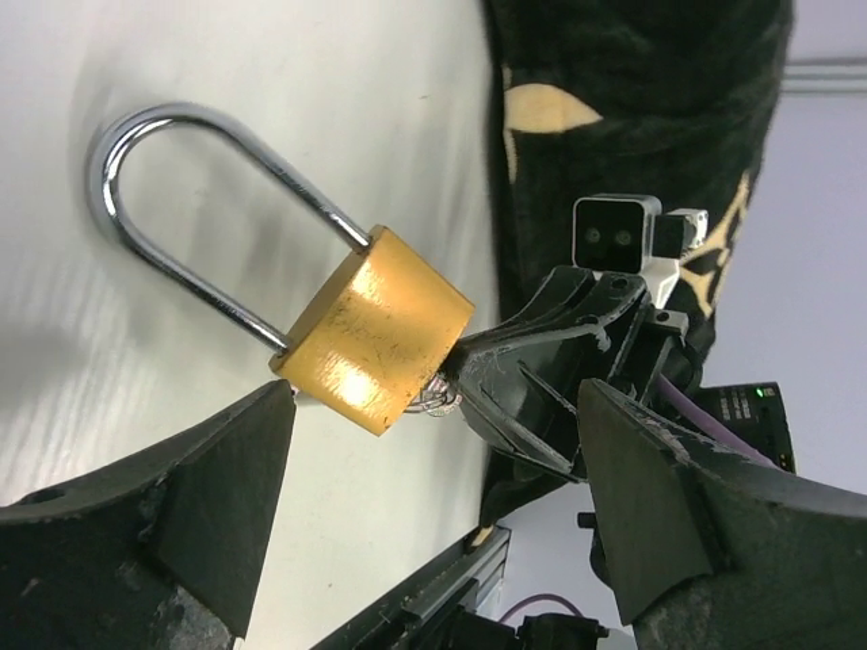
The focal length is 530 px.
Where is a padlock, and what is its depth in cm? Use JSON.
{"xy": [374, 337], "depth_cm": 16.3}
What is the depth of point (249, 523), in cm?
11.5
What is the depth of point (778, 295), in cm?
72.4
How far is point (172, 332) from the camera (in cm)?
15.9
